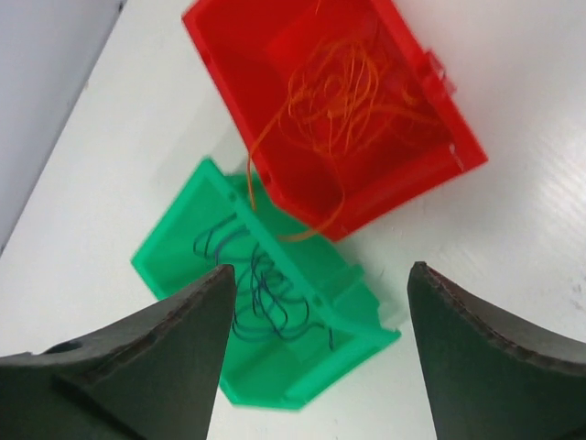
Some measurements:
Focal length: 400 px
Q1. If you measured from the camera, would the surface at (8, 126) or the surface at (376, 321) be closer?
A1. The surface at (376, 321).

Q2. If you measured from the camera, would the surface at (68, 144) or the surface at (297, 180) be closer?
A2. The surface at (297, 180).

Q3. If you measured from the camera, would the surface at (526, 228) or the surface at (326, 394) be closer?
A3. The surface at (526, 228).

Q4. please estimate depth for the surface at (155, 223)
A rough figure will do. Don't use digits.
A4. Forty-three centimetres.

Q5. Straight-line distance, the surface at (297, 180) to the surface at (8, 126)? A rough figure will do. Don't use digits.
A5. Thirty-seven centimetres.

